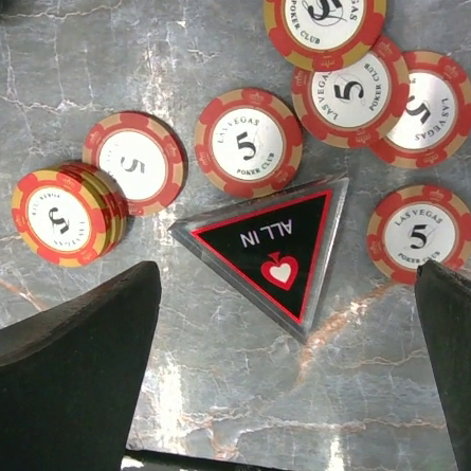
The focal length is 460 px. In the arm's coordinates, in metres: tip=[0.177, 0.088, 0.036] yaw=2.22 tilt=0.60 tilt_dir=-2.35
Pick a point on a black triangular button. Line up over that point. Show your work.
Black triangular button: pixel (265, 237)
Spot straight below the gripper: (294, 244)
Error right in the image ≈ -0.011 m
Error up in the image ≈ 0.002 m
Image right, in the arm's axes = (cos(yaw), sin(yaw)) = (cos(2.22), sin(2.22)) = (-0.605, 0.797)
Image up, in the arm's axes = (-sin(yaw), cos(yaw)) = (-0.797, -0.605)
Move = error right × image right + error up × image up = -0.011 × (-0.605, 0.797) + 0.002 × (-0.797, -0.605) = (0.005, -0.010) m
Target = tip + move = (0.177, 0.088) + (0.005, -0.010) = (0.182, 0.078) m
Distance to move = √(0.005² + (-0.010)²) = 0.011 m
Already lined up (within 0.02 m)? 0.011 < 0.02, so yes
